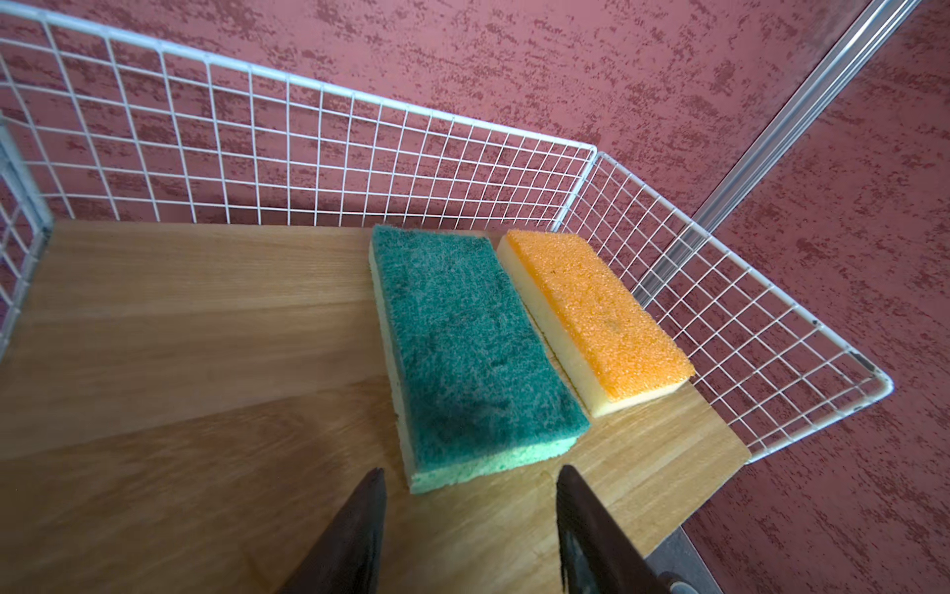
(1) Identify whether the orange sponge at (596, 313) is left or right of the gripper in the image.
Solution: right
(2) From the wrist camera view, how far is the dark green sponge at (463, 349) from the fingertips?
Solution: 5 cm
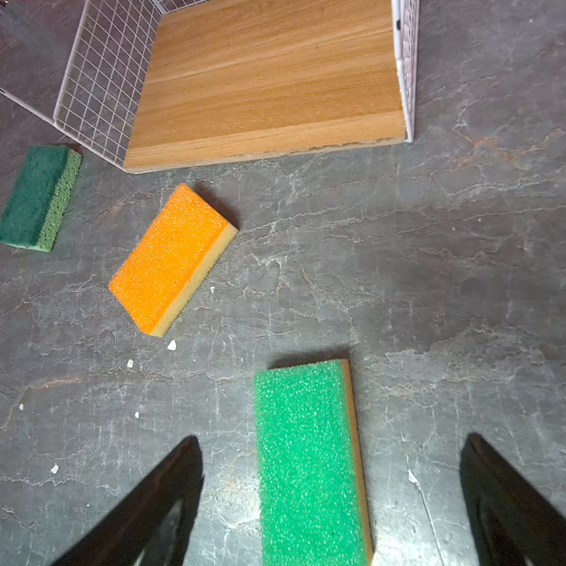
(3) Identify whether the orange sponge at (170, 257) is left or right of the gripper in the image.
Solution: left
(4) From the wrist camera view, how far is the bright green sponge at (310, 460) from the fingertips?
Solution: 13 cm
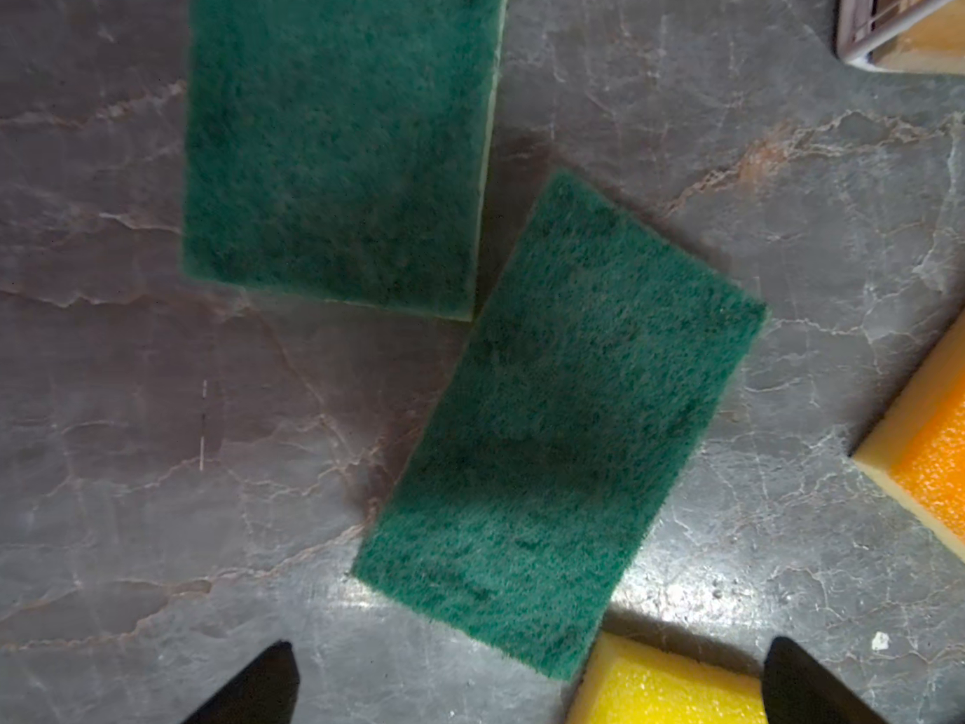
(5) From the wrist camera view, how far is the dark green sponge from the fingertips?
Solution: 6 cm
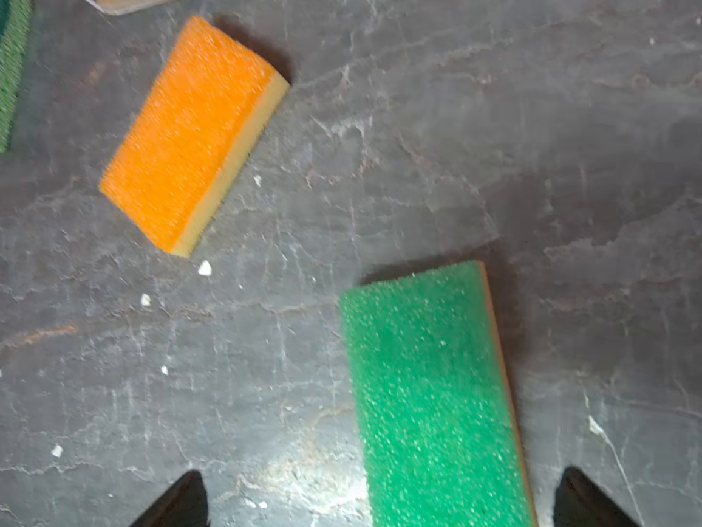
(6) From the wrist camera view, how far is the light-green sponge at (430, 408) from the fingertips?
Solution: 9 cm
